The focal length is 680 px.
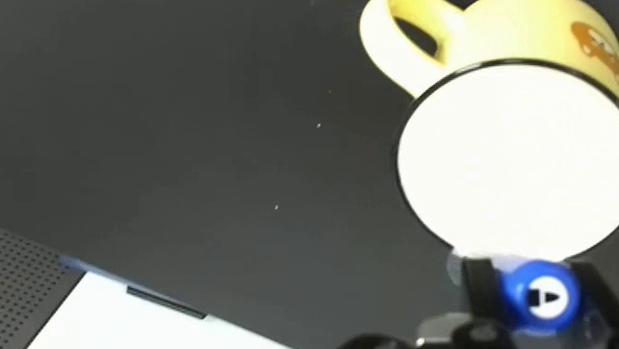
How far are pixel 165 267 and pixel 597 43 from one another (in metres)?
0.334

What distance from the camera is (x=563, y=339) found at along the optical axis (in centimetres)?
15.8

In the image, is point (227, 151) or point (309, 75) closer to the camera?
point (309, 75)

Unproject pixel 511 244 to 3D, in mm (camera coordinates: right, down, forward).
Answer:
(81, 28, 265)

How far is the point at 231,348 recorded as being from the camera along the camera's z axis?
95.8cm

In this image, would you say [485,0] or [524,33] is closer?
[524,33]

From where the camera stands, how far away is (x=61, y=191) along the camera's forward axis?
47.0cm

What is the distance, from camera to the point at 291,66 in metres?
0.359

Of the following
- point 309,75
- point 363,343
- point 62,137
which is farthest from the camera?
point 62,137

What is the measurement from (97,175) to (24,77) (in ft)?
0.227

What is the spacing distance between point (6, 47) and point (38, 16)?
3.5cm

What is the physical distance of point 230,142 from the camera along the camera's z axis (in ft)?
1.322

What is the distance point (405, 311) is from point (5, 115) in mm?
273

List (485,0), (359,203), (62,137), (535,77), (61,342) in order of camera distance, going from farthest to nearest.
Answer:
1. (61,342)
2. (62,137)
3. (359,203)
4. (485,0)
5. (535,77)

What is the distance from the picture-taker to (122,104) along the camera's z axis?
40.9cm

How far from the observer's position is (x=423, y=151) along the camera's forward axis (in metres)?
0.255

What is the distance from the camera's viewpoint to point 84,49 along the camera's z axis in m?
0.394

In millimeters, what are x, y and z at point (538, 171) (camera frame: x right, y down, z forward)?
(85, -1, 246)

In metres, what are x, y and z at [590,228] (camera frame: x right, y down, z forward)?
(0.108, 0.020, 0.250)

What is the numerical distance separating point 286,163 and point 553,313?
0.872 ft

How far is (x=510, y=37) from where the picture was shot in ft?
0.816

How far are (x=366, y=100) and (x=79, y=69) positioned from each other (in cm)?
16.2

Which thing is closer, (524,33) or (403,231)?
(524,33)
